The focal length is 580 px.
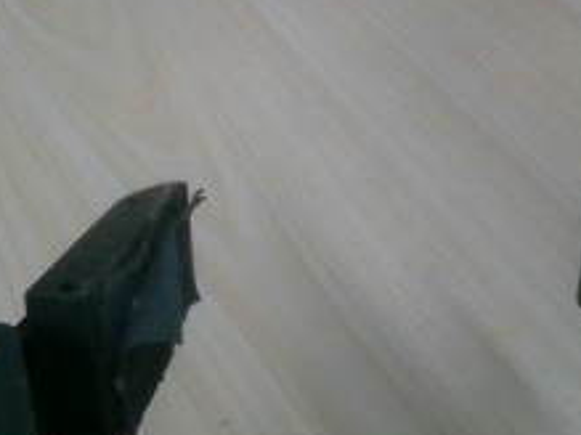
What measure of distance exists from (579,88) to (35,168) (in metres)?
0.157

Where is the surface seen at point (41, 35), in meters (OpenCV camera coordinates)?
(-0.080, -0.059, 0.187)

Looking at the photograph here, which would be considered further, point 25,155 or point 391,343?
point 25,155

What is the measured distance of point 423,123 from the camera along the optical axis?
16.0 cm

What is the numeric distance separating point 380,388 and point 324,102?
0.081m

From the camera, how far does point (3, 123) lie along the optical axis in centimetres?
17.3

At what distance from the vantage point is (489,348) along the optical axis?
0.434 ft

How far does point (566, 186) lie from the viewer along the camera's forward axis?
0.485 feet

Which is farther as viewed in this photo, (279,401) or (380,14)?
(380,14)

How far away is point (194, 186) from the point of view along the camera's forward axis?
158 millimetres

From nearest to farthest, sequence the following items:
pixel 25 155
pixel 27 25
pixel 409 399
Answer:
pixel 409 399, pixel 25 155, pixel 27 25

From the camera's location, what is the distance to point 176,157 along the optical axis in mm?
162

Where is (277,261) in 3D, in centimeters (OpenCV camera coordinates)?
(-0.3, 1.1, 14.7)

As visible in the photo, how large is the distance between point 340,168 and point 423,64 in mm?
44

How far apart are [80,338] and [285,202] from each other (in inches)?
3.54

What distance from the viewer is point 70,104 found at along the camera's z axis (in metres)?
0.174

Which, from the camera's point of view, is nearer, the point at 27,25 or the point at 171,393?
the point at 171,393

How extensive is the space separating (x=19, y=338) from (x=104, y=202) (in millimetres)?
94

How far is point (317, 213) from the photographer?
0.496 ft

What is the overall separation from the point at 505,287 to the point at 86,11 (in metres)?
0.155

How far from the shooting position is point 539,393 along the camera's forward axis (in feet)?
0.417

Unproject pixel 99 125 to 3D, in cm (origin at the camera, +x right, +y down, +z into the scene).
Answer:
(-5.5, -2.7, 17.0)

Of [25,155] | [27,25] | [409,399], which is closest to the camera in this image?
[409,399]
